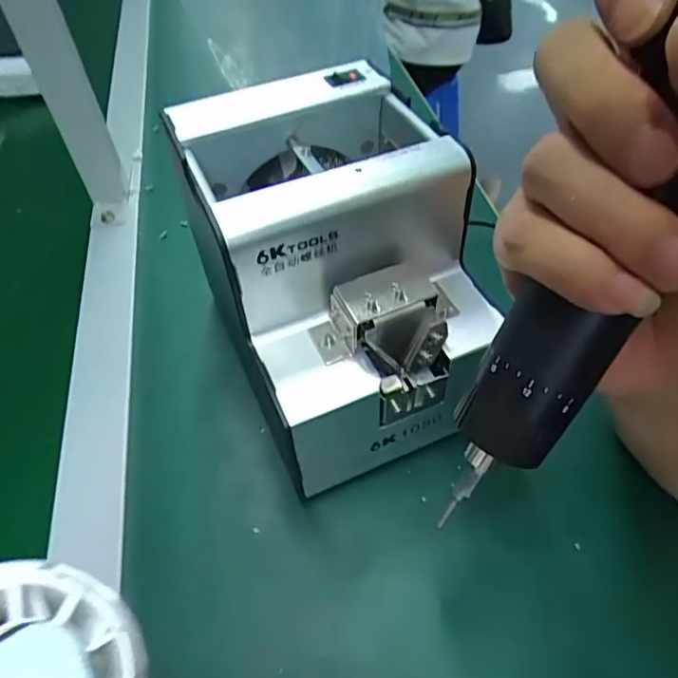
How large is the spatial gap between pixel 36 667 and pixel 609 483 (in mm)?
271

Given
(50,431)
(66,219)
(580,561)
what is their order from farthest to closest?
(66,219), (50,431), (580,561)

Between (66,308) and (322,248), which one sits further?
(66,308)

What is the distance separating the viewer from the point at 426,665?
0.908 ft

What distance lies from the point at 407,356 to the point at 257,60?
42.1cm

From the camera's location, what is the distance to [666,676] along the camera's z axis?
254 mm

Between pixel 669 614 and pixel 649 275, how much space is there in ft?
0.670

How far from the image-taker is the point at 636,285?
0.147 metres

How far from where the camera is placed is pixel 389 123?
0.308 metres

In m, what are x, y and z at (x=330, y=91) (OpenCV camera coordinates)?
(-0.004, -0.136, 0.306)

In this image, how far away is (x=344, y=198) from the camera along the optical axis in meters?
0.246

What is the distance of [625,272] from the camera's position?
5.79 inches

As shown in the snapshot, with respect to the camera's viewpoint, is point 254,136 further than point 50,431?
No

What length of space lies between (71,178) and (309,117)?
265 millimetres

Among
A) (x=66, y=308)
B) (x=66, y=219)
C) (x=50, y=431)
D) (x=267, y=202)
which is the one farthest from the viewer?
(x=66, y=219)

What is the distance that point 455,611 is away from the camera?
28.2 cm

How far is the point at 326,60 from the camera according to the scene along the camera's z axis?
498mm

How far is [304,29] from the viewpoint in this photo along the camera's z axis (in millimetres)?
462

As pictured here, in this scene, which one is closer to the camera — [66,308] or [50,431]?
[50,431]

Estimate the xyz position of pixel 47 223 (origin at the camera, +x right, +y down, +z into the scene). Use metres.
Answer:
(-0.252, -0.100, 0.483)

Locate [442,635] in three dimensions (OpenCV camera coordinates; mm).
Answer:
(52, 149, 280)

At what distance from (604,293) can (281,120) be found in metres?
0.196
